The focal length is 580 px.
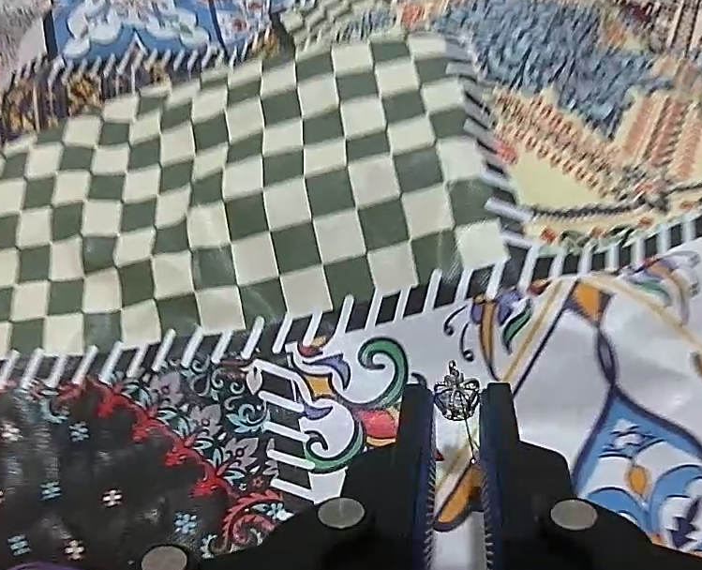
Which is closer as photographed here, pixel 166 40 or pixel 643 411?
pixel 643 411

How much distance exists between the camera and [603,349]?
159mm

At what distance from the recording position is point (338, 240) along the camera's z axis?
0.187m

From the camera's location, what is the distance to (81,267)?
194 mm

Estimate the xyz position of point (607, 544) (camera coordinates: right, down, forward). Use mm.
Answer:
(34, 37, 69)

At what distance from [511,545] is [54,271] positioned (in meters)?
0.182

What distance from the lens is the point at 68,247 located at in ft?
0.644

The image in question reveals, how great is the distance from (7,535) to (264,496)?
92mm

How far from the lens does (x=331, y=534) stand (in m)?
0.079

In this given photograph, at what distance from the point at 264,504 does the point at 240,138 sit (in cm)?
12.9

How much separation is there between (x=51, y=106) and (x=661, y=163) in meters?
0.358

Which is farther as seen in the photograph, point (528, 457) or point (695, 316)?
point (695, 316)

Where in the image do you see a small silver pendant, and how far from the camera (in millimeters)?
[457, 397], 174 millimeters

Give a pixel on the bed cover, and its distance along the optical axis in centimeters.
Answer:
(290, 188), 19.2 centimeters

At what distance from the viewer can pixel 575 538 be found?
71 millimetres

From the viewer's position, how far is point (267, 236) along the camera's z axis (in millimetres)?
191

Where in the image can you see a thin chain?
(474,447)

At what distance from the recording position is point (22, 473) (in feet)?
0.532

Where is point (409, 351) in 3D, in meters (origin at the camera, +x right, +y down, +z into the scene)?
(0.018, 0.021, 0.179)
